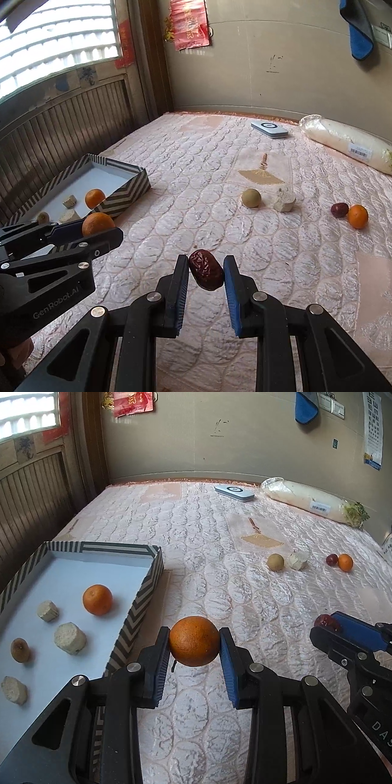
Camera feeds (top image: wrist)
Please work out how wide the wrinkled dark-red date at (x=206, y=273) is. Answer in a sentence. My estimate is 0.018 metres.
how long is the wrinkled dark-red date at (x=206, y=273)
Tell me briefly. 0.028 metres end to end.
